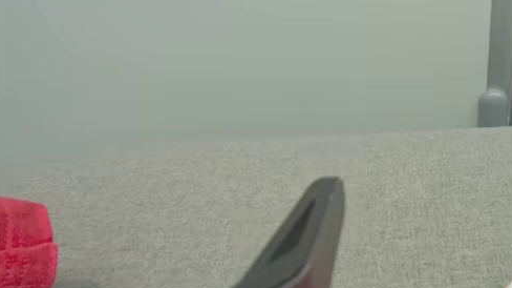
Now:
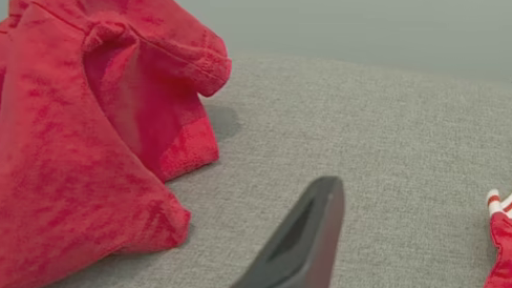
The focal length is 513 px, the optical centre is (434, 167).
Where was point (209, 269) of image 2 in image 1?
out of view
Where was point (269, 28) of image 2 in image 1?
[189, 83]
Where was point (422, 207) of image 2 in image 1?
out of view
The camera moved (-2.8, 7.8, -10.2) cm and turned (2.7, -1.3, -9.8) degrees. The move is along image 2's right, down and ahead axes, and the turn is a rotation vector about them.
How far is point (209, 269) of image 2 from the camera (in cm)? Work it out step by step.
Same point in image 1: out of view, so can't triangulate
Estimated depth ≈ 22.8 cm
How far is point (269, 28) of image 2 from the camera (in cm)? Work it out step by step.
Same point in image 1: (189, 83)
Lens distortion: small
With the camera's turn undone = (189, 83) rotated by (-2.7, 1.3, 9.8) degrees = (220, 70)
Shift in x = 220 - 269 = -49 px
Pixels from centre = 220 - 434 = -214 px
Depth = (focal length × move right - pixels from centre × move ahead) / shift = (513 × (-2.8) - (-214) × (-10.2)) / (-49) = (-1436.4 - 2182.8) / (-49) = -3619.2 / (-49) = 73.9 cm
